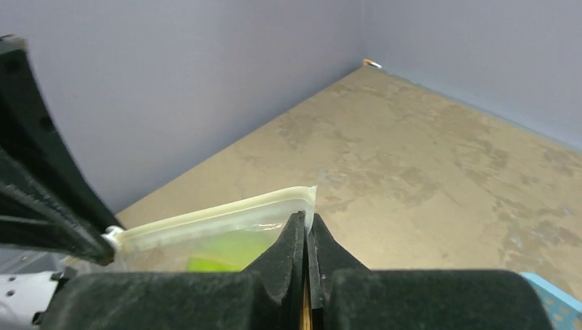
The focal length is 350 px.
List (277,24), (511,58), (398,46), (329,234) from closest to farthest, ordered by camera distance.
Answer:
(329,234) < (511,58) < (277,24) < (398,46)

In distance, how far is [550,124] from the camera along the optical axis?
63.4cm

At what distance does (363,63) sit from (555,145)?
0.511 m

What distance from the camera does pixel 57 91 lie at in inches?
22.05

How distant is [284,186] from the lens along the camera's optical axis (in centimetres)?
66.0

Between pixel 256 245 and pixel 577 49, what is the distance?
651mm

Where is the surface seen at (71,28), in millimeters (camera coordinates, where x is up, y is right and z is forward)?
(201, -325, 533)

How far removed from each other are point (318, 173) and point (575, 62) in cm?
47.4

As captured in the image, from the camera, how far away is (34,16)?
1.644 feet

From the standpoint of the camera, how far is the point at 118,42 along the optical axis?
0.580 metres

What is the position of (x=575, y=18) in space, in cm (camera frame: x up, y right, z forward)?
(23.1, 44.8, 52.2)

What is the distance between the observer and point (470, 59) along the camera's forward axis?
0.704 metres

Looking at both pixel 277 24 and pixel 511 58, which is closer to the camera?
pixel 511 58

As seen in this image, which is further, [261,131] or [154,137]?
[261,131]

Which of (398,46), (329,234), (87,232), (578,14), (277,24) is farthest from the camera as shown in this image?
(398,46)

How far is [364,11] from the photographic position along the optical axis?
871 mm

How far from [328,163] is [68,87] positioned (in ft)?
1.487

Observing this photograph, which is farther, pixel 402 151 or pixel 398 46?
pixel 398 46

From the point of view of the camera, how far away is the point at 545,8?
1.796 ft

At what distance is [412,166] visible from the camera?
0.639 metres

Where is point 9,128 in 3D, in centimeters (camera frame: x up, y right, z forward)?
(1.9, -14.5, 18.8)

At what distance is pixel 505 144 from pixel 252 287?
72.8cm

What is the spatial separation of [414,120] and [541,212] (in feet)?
0.971
